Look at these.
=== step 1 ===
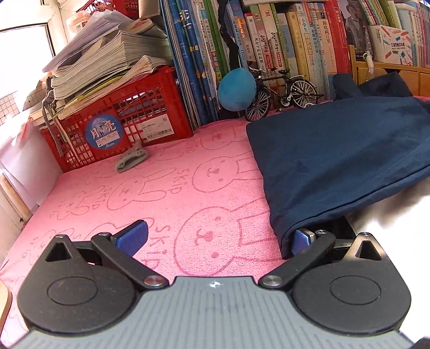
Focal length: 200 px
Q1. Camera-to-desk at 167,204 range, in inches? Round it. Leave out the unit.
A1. 8

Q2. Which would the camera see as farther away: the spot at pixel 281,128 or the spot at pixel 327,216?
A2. spot at pixel 281,128

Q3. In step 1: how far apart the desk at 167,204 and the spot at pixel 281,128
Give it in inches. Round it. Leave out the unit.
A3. 7

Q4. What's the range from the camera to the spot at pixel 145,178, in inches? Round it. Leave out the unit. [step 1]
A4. 11

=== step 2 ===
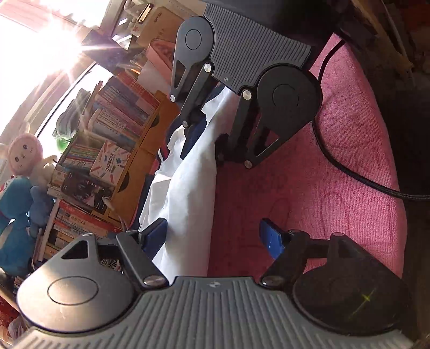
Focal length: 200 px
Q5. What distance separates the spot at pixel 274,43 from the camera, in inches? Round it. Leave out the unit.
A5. 3

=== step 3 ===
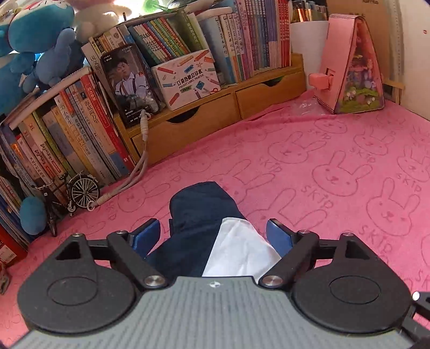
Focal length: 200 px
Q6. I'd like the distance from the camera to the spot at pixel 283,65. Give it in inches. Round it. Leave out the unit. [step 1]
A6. 13

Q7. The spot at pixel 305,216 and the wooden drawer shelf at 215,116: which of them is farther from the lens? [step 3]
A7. wooden drawer shelf at 215,116

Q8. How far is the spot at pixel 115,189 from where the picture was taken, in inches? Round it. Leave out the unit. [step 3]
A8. 14

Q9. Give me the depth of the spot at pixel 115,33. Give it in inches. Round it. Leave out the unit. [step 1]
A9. 10

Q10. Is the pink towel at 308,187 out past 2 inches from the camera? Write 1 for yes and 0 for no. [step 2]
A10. 1

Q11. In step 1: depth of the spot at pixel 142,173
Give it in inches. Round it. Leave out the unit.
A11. 12

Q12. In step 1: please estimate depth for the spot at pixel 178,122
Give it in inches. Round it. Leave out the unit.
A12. 14

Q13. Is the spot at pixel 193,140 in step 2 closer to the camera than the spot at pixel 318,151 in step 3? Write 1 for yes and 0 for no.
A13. 1

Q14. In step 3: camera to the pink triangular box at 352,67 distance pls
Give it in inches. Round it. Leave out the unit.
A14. 13

